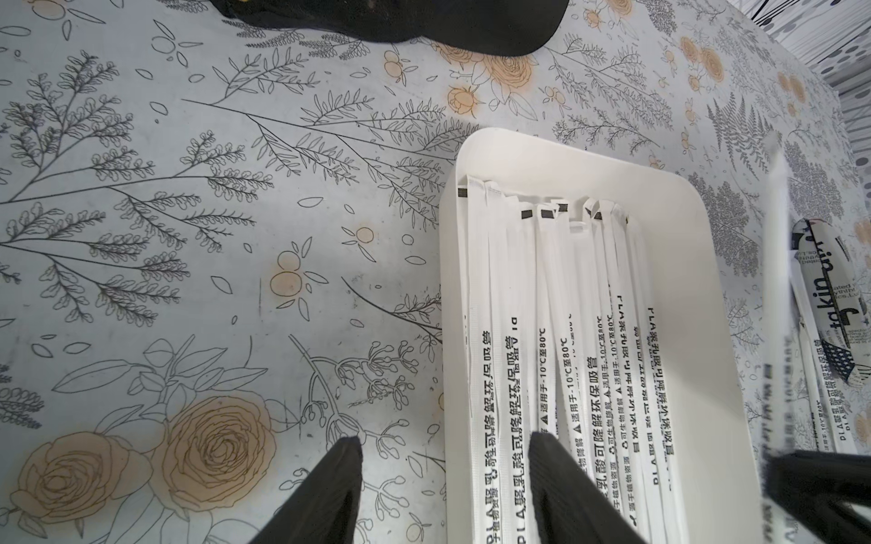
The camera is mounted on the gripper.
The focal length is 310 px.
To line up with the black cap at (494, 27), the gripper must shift right.
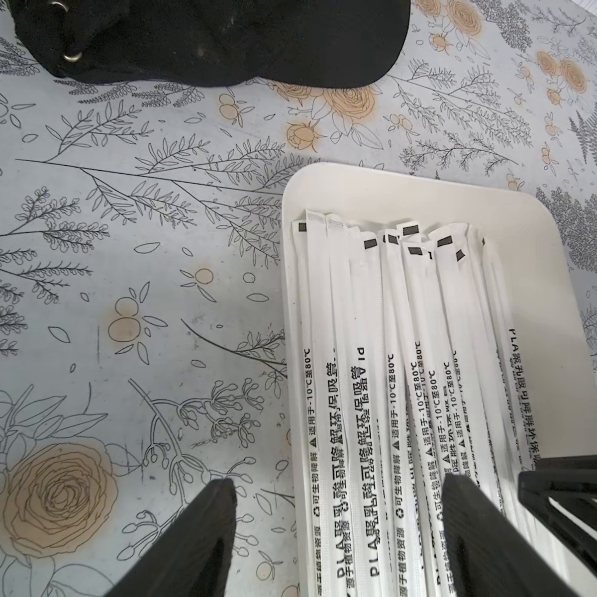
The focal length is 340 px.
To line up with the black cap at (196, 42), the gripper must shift left.
